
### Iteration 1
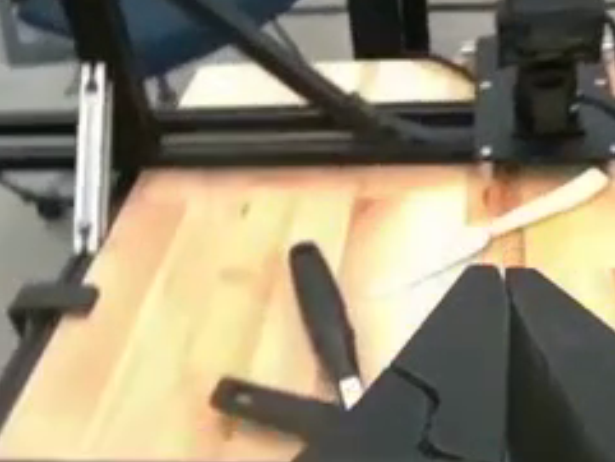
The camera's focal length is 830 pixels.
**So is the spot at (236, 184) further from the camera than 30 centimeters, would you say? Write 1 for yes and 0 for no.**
1

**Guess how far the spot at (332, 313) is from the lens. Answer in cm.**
56.7


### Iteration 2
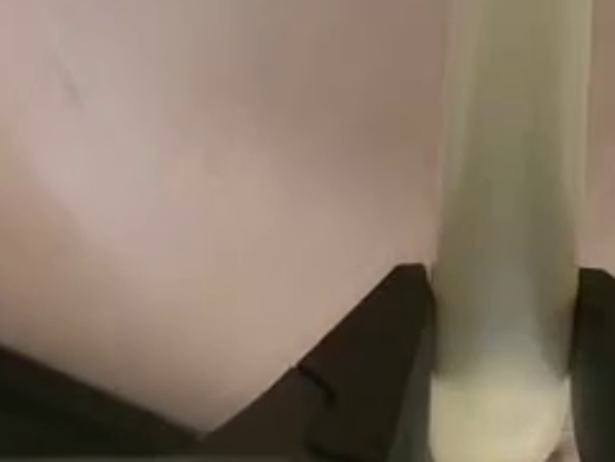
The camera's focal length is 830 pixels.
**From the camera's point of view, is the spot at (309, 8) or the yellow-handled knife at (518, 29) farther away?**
spot at (309, 8)


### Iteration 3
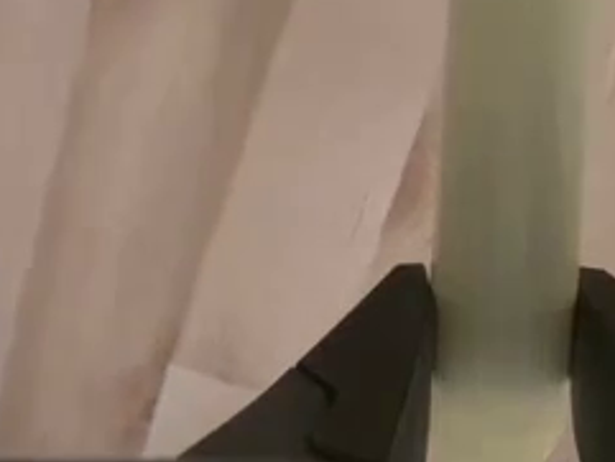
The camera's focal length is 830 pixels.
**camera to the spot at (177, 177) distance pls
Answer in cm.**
23.4

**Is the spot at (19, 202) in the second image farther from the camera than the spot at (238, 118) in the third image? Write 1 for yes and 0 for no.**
0


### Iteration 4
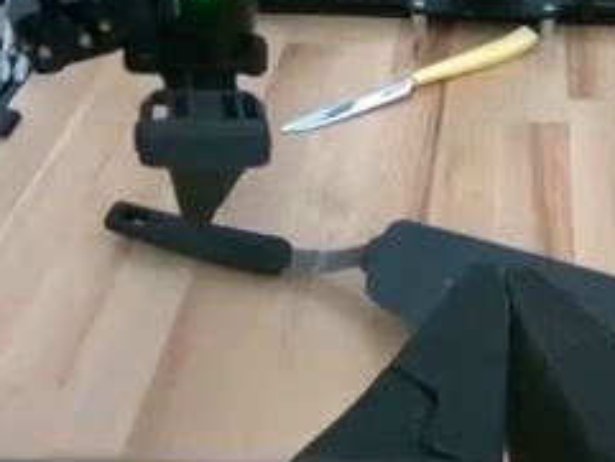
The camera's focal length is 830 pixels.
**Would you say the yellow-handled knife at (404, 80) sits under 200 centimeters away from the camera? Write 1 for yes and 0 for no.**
1

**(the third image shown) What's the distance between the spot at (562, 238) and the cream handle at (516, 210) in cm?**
0.7

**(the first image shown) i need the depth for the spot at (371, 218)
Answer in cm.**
66.4

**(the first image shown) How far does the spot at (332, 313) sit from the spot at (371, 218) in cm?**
12.1

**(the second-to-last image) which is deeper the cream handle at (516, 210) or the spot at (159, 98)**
spot at (159, 98)

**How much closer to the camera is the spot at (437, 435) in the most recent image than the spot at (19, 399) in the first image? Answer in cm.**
51.7

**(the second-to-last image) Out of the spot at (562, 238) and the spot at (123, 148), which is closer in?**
spot at (562, 238)

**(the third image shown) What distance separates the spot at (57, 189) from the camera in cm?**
24.2

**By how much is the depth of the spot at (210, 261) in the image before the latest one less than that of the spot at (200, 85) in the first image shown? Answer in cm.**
60.8

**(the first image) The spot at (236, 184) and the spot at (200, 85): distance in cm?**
16.6

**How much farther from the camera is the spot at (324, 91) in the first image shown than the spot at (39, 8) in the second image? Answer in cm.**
56.6

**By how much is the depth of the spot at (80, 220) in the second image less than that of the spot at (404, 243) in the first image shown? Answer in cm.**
48.6

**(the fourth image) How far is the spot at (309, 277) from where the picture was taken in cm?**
50.9

